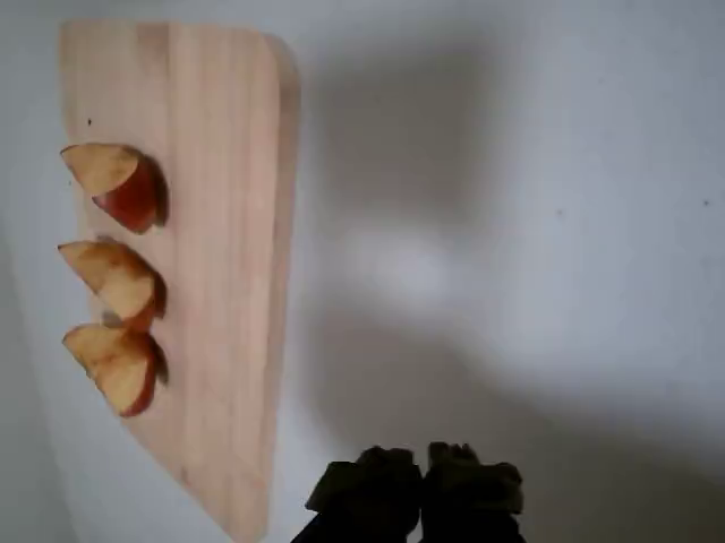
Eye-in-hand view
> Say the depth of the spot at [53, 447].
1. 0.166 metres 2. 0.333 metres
2. 0.333 metres
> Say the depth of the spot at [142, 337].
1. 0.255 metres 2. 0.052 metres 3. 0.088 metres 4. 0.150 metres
4. 0.150 metres
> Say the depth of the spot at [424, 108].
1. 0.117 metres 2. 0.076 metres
2. 0.076 metres
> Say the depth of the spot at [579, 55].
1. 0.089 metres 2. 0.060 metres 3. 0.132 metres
2. 0.060 metres
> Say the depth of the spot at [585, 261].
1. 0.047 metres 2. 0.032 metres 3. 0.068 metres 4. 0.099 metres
3. 0.068 metres
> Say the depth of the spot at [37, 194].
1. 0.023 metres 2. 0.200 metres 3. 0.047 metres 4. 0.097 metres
2. 0.200 metres
